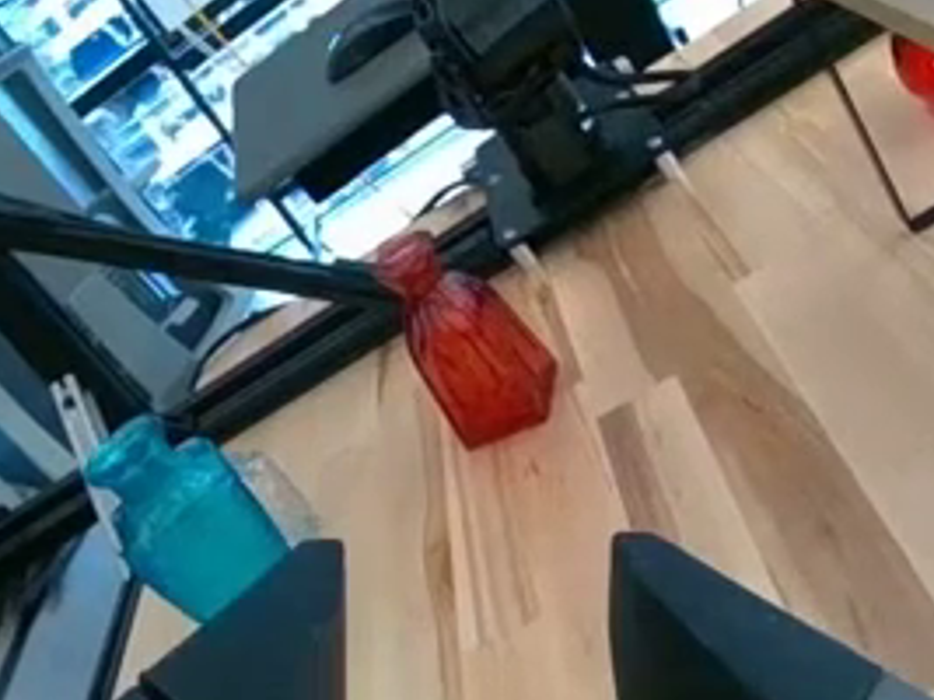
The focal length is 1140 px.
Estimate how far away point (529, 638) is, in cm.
47.0
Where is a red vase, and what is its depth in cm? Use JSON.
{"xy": [484, 365], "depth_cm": 58.8}
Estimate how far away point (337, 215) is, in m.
1.14
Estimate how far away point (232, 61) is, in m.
3.33
